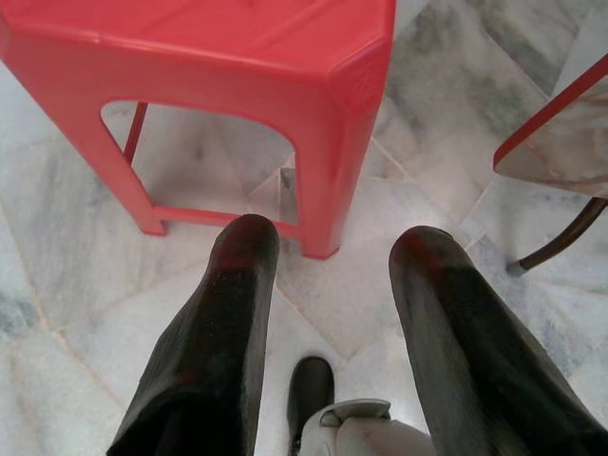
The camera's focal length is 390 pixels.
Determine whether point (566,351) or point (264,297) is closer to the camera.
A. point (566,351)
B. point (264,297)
B
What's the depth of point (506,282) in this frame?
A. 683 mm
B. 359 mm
A
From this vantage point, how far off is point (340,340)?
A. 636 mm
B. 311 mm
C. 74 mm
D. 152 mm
A
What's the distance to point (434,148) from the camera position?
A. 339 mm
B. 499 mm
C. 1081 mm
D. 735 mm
D
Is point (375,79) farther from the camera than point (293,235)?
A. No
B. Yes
A
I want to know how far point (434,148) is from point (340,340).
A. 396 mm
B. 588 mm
A
